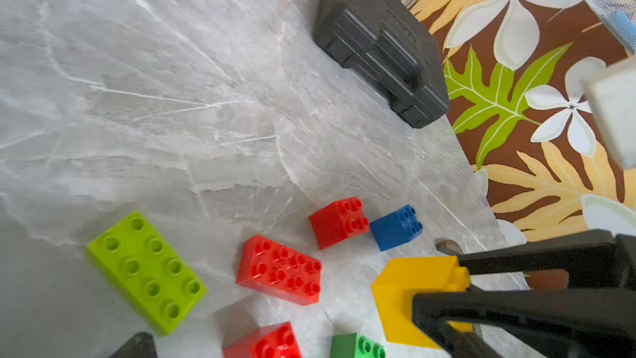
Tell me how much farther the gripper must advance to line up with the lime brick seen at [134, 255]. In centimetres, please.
7.6 cm
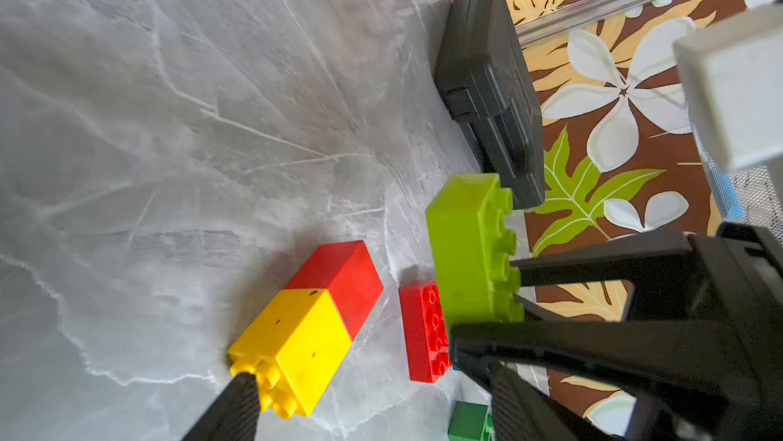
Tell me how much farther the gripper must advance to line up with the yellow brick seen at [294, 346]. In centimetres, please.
4.9 cm
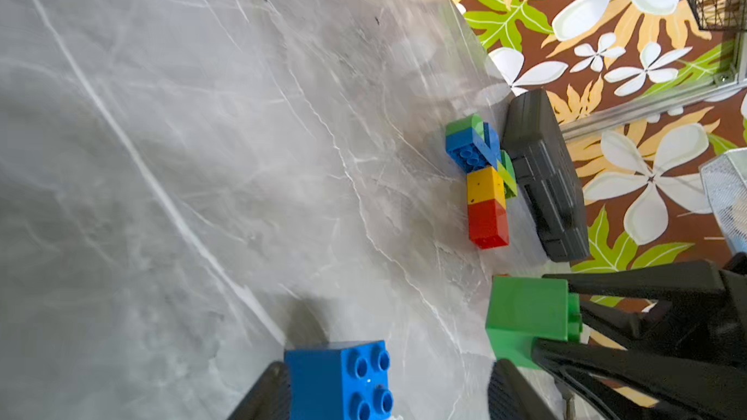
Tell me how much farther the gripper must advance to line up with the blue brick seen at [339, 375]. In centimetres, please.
4.1 cm
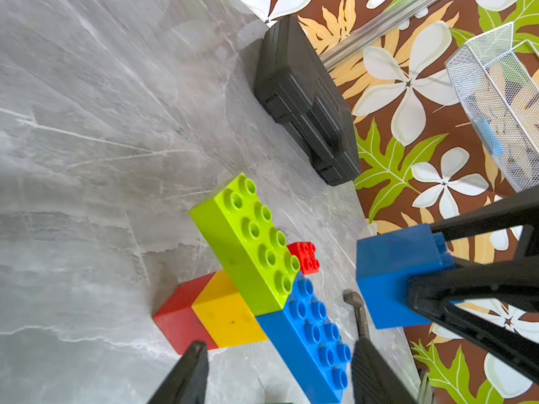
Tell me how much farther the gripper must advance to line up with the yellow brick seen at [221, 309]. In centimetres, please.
5.6 cm
